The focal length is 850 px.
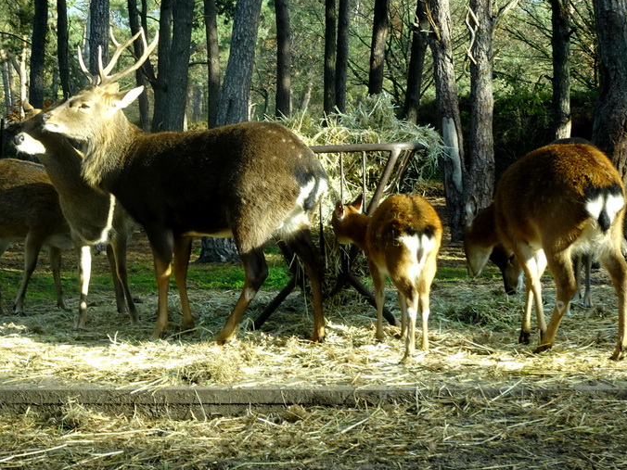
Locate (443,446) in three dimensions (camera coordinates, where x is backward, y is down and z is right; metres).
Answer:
(-4.17, 1.02, 0.63)

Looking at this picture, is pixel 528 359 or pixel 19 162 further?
pixel 19 162

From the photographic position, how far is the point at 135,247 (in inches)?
564

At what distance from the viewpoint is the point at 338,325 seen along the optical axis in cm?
663

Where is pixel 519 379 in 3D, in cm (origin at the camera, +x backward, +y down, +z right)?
(-509, 85, 122)

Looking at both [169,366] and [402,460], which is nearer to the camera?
[402,460]

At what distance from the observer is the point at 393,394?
4837 mm

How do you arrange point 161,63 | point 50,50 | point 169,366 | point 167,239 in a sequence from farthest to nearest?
point 50,50 → point 161,63 → point 167,239 → point 169,366

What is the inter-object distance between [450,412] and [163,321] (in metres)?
2.60

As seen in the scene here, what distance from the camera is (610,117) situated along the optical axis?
9.57 meters

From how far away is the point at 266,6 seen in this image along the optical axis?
46.6m

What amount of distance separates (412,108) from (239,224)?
13.0m

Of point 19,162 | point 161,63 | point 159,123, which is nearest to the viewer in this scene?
point 19,162

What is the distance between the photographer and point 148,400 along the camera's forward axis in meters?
4.82

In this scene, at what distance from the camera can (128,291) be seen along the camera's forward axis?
717 cm

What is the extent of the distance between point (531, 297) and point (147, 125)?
27.6m

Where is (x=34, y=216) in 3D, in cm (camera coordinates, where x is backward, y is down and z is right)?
(-767, -17, -252)

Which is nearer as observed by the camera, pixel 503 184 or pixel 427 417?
pixel 427 417

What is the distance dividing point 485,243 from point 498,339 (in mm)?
1116

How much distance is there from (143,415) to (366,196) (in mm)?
3051

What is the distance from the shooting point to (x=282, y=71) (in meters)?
19.0

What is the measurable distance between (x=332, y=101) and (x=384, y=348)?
57.1 ft

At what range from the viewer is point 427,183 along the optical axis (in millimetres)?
8169
